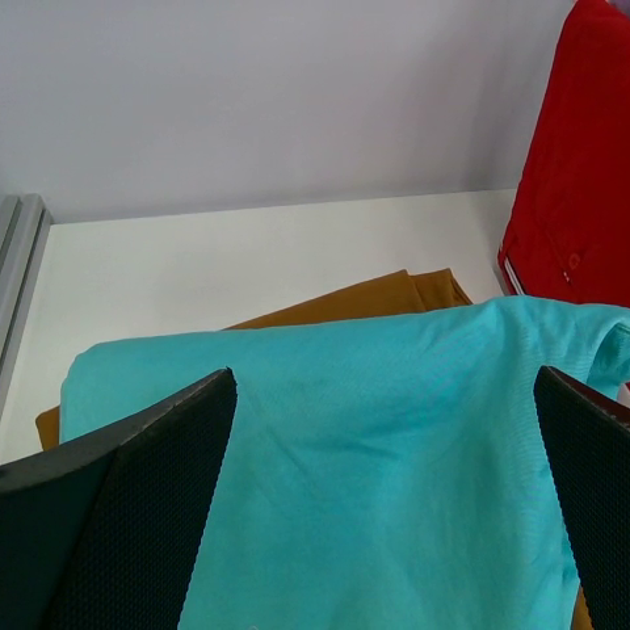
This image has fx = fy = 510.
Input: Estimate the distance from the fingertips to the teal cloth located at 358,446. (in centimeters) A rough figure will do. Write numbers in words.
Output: eight centimetres
